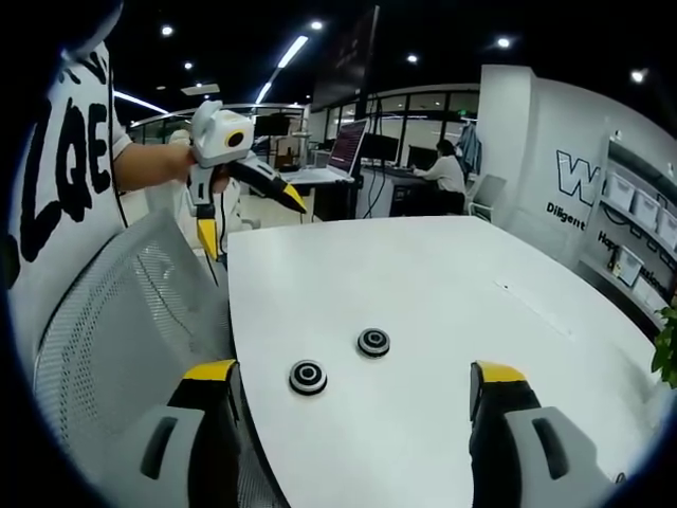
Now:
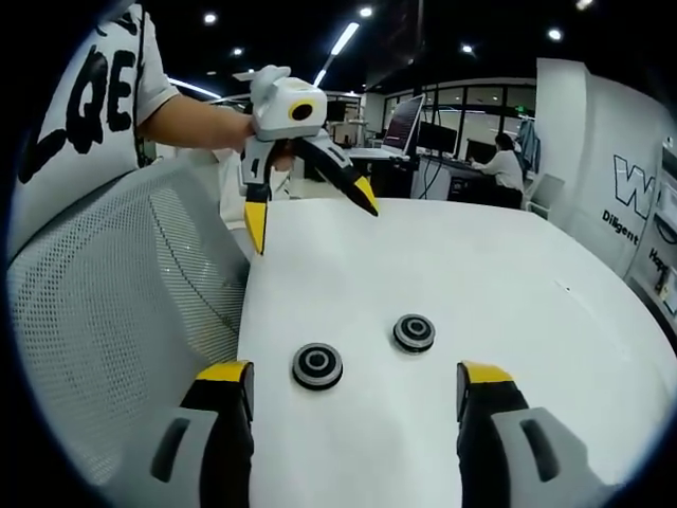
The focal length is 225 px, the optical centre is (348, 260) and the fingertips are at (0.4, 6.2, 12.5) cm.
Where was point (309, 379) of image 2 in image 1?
[303, 387]
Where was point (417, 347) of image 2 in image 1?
[377, 353]
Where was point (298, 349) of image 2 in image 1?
[292, 366]
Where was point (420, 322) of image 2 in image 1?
[377, 334]
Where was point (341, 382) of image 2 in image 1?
[327, 387]
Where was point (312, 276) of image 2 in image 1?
[275, 301]
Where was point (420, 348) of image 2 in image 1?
[379, 353]
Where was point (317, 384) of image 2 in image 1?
[310, 390]
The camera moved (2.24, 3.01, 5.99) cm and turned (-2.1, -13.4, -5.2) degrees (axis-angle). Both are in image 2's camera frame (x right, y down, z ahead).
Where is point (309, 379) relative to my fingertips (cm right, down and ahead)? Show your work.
In image 1: (303, 387)
Lens distortion: too large to triangulate
Depth ≈ 15.8 cm
Right of the camera ≈ -3.1 cm
Down from the camera ≈ 9.4 cm
Offset = (right, down, depth) − fingertips = (-3.1, 9.4, 15.8) − (0.4, 6.2, 12.5) = (-3.5, 3.2, 3.3) cm
Is that point where the fingertips would close? no
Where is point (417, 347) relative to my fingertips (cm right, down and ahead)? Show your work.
In image 1: (377, 353)
Lens distortion: small
With the camera's turn undone = (377, 353) rotated by (2.1, 13.4, 5.2) degrees = (423, 353)
Shift in x = 423 − 417 = 6 px, too small to triangulate
Depth ≈ 19.5 cm
Right of the camera ≈ 6.5 cm
Down from the camera ≈ 8.2 cm
Offset = (right, down, depth) − fingertips = (6.5, 8.2, 19.5) − (0.4, 6.2, 12.5) = (6.1, 2.0, 7.0) cm
Is that point where the fingertips would close? no
